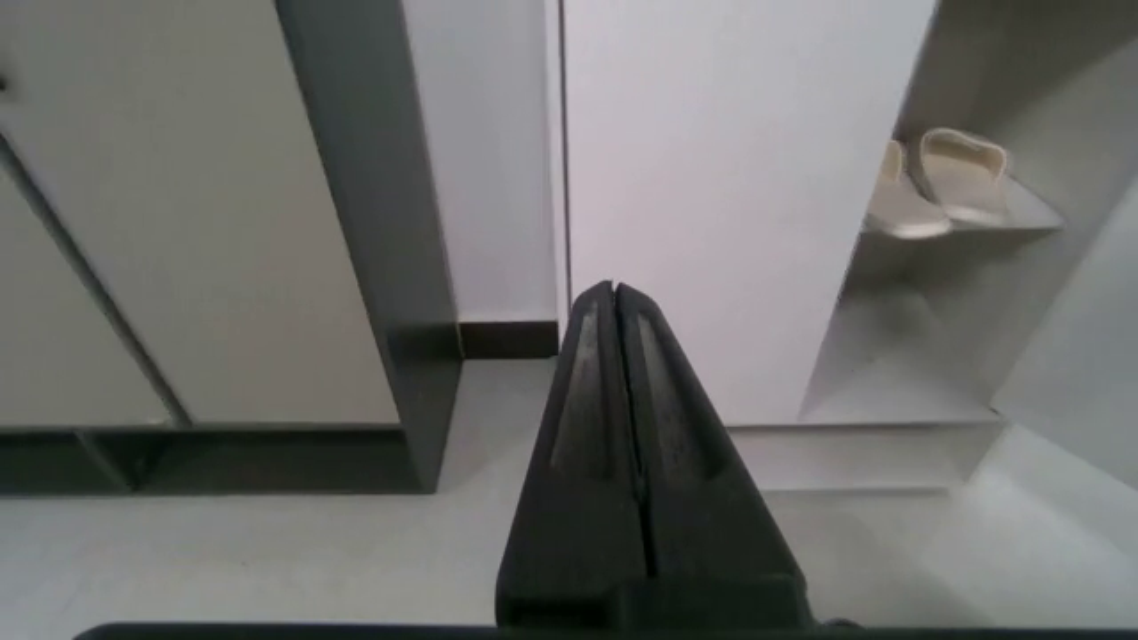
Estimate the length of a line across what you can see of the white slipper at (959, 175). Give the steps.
Actual size ≈ 8.4 cm
Endpoints: (911, 165), (1003, 185)
Size in pixels = sqrt((1003 - 911)^2 + (185 - 165)^2) = 94 px
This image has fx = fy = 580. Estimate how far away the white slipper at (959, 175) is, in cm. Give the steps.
Distance from the camera = focal length * actual size / size in pixels = 580 * 8.4 / 94 = 51.8 cm
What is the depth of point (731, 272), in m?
0.489
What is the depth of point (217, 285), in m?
0.509
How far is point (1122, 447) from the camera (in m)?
0.512
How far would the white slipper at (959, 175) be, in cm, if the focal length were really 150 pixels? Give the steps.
Distance from the camera = focal length * actual size / size in pixels = 150 * 8.4 / 94 = 13.4 cm
